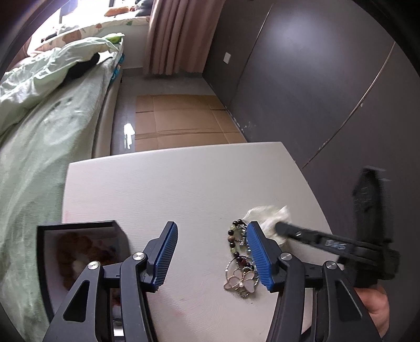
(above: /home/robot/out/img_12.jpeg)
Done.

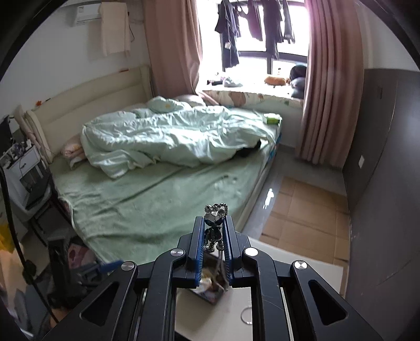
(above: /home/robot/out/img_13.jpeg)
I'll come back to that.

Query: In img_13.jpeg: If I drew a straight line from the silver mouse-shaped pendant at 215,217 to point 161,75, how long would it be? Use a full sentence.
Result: Taking depth into account, the silver mouse-shaped pendant at 215,217 and point 161,75 are 2.356 m apart.
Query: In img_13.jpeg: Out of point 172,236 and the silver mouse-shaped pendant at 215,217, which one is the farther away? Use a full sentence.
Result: Of point 172,236 and the silver mouse-shaped pendant at 215,217, the more remote from the camera is point 172,236.
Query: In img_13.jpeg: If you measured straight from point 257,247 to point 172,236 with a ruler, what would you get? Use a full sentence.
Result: The vector from point 257,247 to point 172,236 has a length of 0.279 m.
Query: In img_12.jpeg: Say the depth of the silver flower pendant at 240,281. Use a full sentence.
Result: From the lens, the silver flower pendant at 240,281 is about 0.172 m away.
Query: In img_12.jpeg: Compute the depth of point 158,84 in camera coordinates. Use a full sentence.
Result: The range from the camera to point 158,84 is 1.184 m.
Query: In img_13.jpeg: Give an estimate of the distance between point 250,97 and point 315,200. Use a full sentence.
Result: Point 250,97 and point 315,200 are 1.244 m apart.
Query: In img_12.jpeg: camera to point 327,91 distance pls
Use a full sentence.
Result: The depth of point 327,91 is 0.443 m.
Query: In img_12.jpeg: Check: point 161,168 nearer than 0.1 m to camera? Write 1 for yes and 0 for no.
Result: 0
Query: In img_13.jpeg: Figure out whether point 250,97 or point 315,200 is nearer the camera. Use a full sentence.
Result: Of the two, point 315,200 and point 250,97, the one nearest the camera is point 315,200.
